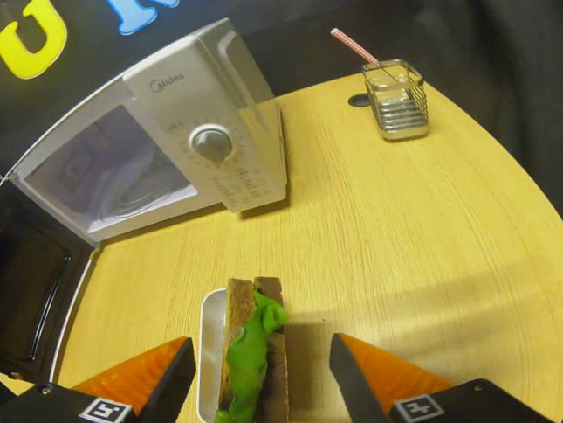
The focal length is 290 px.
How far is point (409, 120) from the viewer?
0.377 meters

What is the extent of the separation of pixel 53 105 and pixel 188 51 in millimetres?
757

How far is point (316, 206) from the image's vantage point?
0.356 m

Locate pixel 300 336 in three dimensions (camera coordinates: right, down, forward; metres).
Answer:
(0.019, 0.132, 0.241)

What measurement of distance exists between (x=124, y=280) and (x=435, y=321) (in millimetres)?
421

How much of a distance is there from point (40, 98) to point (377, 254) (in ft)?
3.256

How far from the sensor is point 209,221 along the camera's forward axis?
0.405 metres

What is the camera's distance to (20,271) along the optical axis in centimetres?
30.0

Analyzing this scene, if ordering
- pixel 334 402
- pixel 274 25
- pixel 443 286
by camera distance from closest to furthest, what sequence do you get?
pixel 334 402
pixel 443 286
pixel 274 25

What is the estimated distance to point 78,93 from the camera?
59.8 cm

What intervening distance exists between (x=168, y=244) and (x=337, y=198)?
0.258 m

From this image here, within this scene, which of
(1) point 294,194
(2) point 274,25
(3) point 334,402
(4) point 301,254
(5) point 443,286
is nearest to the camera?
(3) point 334,402

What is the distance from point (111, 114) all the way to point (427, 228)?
37.9 centimetres

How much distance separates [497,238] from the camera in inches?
9.57

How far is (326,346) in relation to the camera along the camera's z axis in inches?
8.95

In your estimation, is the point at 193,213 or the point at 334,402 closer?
the point at 334,402

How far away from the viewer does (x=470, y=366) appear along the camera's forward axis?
16.7cm

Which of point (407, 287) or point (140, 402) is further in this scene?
point (407, 287)

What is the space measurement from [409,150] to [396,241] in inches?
7.07

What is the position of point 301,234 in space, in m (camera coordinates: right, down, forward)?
(0.024, 0.031, 0.332)

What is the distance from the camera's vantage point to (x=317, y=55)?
23.18 inches

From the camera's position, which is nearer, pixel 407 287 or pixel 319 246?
pixel 407 287

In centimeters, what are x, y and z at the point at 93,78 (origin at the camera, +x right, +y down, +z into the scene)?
(-49.9, -43.0, 57.4)
